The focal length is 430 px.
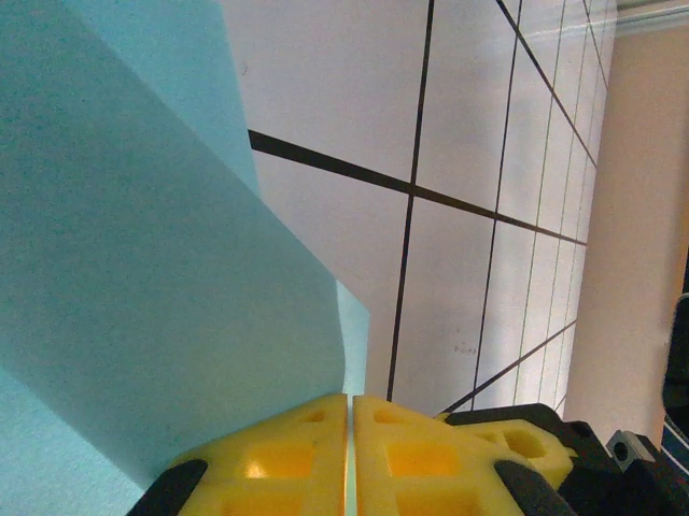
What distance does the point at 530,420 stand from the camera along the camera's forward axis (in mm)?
143

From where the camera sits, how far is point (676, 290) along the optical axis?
0.545 metres

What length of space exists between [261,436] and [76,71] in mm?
64

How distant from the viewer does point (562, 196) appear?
0.384 meters

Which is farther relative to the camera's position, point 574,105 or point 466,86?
point 574,105

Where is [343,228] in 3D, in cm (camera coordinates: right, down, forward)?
(0.0, -0.9, 12.4)

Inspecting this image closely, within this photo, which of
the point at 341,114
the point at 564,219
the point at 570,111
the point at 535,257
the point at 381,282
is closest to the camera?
the point at 341,114

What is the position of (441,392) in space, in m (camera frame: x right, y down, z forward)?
(0.047, 0.062, 0.200)

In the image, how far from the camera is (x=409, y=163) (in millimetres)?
150

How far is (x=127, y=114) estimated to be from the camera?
0.065 metres

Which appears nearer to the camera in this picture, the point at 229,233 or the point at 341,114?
the point at 229,233

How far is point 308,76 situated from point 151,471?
0.091 metres

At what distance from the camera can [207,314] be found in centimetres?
6.8

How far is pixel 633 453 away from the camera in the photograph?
0.439 ft

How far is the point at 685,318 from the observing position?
105 millimetres

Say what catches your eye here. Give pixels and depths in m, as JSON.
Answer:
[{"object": "paper", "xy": [141, 270], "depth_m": 0.063}]

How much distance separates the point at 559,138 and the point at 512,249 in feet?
0.447

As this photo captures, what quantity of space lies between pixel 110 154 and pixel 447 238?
0.145 m
